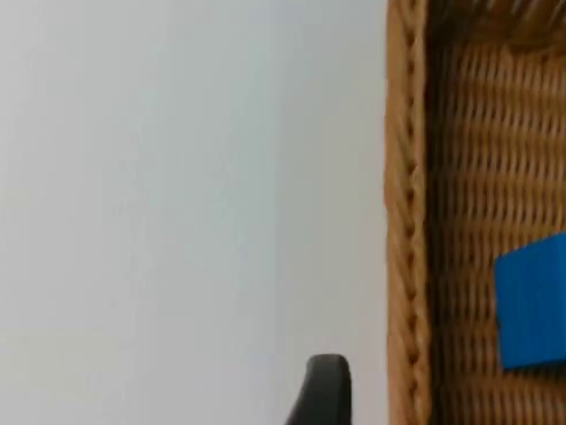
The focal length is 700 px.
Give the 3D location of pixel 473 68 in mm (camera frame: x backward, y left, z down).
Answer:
(-362, -99, -75)

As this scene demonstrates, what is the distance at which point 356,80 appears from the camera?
35.3cm

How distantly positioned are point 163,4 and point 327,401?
10.89 inches

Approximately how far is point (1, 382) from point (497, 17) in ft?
0.94

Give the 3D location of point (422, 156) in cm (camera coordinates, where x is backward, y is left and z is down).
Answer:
(-27.6, -5.5, -2.2)

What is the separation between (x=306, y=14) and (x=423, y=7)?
0.08 m

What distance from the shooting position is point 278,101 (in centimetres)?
34.0

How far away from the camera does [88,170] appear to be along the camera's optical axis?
311mm

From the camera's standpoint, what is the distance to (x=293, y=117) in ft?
1.12

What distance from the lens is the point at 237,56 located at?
339 millimetres

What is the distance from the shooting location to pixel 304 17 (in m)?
0.35

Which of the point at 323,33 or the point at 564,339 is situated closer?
the point at 564,339

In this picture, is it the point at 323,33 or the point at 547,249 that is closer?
the point at 547,249

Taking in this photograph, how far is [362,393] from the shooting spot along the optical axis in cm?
31.9

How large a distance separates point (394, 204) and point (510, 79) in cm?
13.8

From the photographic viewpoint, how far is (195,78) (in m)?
0.33

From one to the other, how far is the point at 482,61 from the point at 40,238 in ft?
0.77

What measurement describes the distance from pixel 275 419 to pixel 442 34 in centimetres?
20.7

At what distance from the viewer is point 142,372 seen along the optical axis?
301 millimetres

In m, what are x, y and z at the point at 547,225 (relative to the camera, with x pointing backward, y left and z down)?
(-0.352, -0.133, 0.006)
